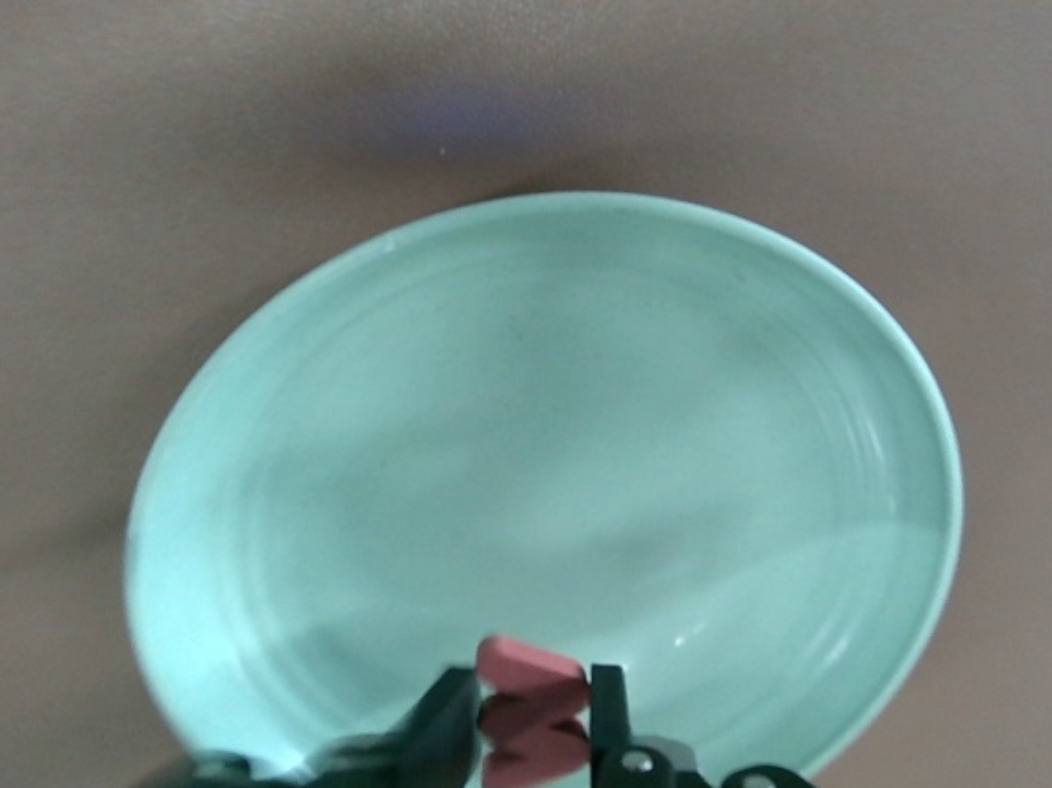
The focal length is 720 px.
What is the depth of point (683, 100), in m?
0.15
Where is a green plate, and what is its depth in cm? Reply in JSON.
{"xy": [594, 426], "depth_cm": 17.5}
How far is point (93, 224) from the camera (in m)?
0.14
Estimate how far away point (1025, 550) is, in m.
0.22
